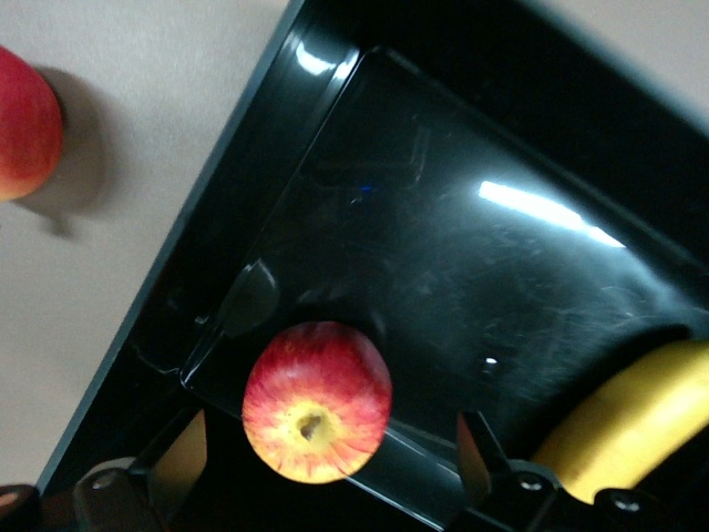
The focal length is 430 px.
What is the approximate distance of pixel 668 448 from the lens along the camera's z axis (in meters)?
0.214

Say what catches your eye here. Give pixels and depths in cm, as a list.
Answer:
- apple (317, 401): 18.3 cm

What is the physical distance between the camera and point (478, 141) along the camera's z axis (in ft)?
0.728

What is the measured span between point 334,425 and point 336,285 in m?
0.081

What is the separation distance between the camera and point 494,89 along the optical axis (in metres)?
0.190

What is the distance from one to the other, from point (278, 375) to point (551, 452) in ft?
0.525

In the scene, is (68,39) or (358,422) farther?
(68,39)

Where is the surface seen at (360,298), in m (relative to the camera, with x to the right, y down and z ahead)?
(0.001, 0.016, 0.243)

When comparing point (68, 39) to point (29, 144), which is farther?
point (68, 39)

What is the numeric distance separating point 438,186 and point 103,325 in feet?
0.688

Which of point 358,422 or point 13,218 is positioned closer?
point 358,422

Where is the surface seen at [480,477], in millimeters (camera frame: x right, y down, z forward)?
(35, 59, 122)

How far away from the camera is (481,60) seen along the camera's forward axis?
0.169 metres

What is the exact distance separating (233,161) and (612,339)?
0.225 metres

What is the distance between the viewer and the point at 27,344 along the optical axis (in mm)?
258

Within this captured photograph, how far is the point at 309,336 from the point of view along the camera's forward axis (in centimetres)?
19.9

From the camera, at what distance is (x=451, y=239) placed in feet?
0.767

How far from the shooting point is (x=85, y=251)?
24.3 cm
